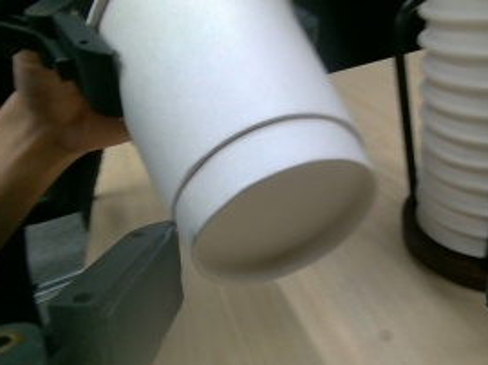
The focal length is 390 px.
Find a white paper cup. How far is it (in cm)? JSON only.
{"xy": [248, 140], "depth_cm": 9.7}
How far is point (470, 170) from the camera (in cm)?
18.0
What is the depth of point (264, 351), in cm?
19.2
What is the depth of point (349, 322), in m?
0.199
